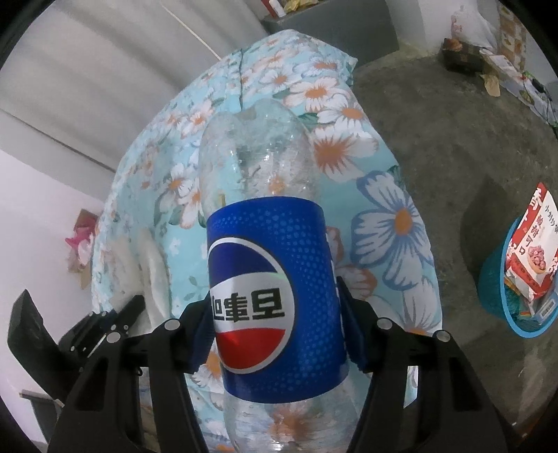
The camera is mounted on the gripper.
how about the spot at <363, 198>, is it farther than 7 inches from the camera -> No.
how about the spot at <241, 51>, is it farther than 21 inches from the camera -> No.
how about the spot at <189, 231>, is it farther than 10 inches from the camera -> No.
how about the spot at <213, 52>, is it farther than 10 inches from the camera -> Yes.
how about the spot at <243, 331>, is it farther than 6.1 inches from the camera -> No.
how about the spot at <318, 375>, is it farther than 5.3 inches from the camera -> No.
From the camera, how far is the spot at <347, 194>? No need to be exact. -> Approximately 5 inches.
